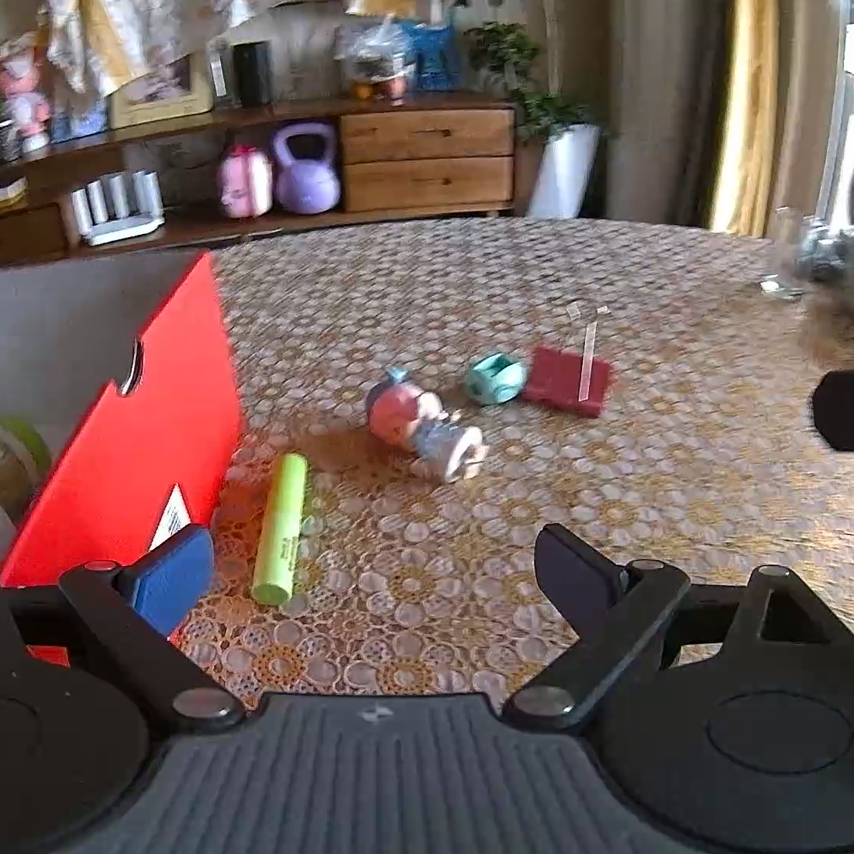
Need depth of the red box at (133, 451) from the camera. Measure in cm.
19.0 centimetres

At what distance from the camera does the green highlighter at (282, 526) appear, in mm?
246 millimetres

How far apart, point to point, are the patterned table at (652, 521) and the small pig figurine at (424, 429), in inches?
4.8 inches

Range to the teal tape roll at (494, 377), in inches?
12.8 inches

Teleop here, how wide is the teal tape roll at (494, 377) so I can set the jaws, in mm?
38 millimetres

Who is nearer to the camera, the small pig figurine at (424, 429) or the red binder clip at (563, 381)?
the small pig figurine

